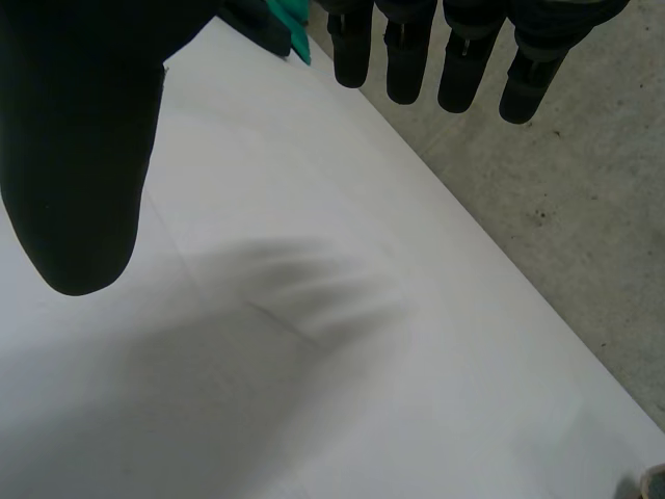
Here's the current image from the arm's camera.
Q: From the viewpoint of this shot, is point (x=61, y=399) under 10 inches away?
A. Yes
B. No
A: A.
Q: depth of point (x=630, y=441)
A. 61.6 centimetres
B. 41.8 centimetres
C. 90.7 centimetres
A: B.
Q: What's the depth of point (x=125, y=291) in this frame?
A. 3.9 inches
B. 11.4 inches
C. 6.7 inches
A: C.
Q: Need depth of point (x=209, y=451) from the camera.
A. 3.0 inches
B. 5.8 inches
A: B.
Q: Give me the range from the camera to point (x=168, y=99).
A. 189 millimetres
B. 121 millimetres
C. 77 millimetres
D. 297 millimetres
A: D.
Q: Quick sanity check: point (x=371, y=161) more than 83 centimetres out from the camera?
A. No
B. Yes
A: A.
